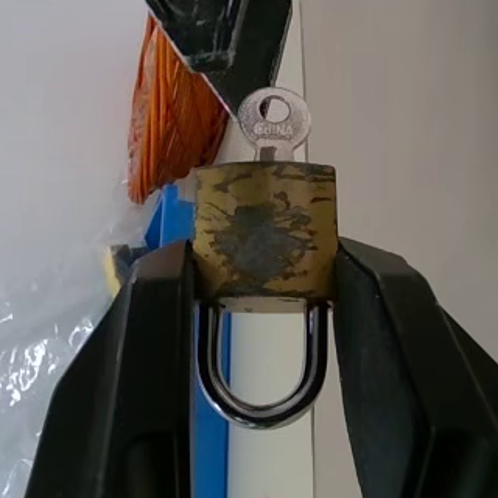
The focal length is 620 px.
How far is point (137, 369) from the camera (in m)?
0.065
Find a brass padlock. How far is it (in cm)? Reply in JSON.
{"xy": [263, 227], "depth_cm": 9.3}
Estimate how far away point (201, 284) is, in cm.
9.6
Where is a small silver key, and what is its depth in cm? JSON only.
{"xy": [273, 122], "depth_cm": 10.4}
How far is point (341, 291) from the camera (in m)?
0.093
